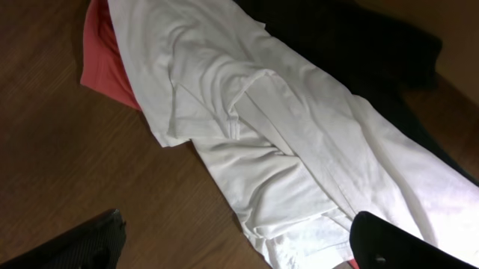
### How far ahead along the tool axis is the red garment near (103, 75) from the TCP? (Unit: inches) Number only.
8.5

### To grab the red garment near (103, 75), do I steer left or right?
left

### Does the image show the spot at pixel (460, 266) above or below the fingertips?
below

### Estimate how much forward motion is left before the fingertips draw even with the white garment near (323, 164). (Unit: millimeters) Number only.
169

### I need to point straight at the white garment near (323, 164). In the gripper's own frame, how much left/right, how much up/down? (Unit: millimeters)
right by 99, then down by 77

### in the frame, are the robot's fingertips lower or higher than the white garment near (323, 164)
lower

